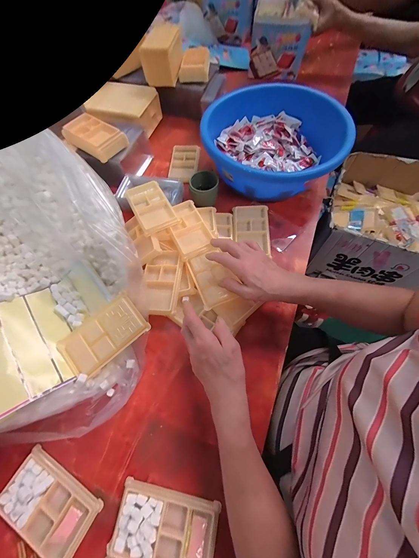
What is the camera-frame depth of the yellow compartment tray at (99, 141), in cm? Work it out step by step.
Opposite edges: (68, 122), (120, 151)
Real size across the view: about 14.0 cm
Size in the image = sqrt((120 - 68)^2 + (151 - 122)^2) = 60 px
Focal length: about 220 px
Depth = focal length * real size / size in the image = 220 * 14.0 / 60 = 51.3 cm
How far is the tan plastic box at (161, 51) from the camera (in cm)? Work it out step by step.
Opposite edges: (161, 23), (161, 87)
Real size across the view: about 18.1 cm
Size in the image = 87 - 23 = 64 px
Depth = focal length * real size / size in the image = 220 * 18.1 / 64 = 62.2 cm
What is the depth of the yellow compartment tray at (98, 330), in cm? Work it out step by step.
Opposite edges: (68, 366), (137, 308)
Real size across the view: about 14.7 cm
Size in the image = sqrt((137 - 68)^2 + (366 - 308)^2) = 90 px
Depth = focal length * real size / size in the image = 220 * 14.7 / 90 = 35.9 cm
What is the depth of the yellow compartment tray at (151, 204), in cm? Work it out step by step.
Opposite edges: (139, 185), (161, 230)
Real size across the view: about 10.8 cm
Size in the image = sqrt((161 - 139)^2 + (230 - 185)^2) = 50 px
Depth = focal length * real size / size in the image = 220 * 10.8 / 50 = 47.5 cm
